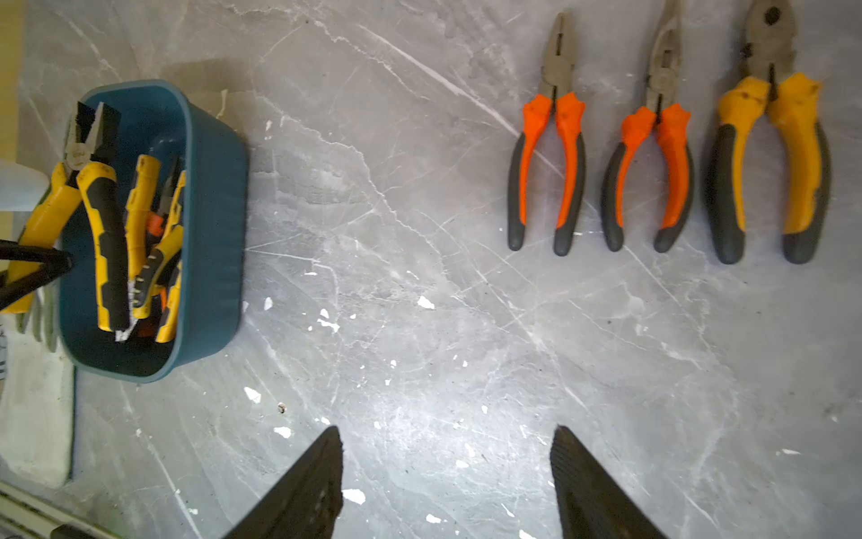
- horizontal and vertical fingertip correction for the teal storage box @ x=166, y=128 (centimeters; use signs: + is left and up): (29.5, 7.1)
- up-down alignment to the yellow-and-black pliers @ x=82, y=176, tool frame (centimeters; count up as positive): 4.4
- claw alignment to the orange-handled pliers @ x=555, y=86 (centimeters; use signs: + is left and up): (-8.4, 10.1)
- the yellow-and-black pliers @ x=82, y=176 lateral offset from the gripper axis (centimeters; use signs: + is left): 27.7
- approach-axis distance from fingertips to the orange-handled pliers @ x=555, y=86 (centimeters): 19.9
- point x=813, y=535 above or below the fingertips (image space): below
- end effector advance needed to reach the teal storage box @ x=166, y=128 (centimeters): 28.7
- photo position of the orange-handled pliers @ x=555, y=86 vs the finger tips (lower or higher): higher
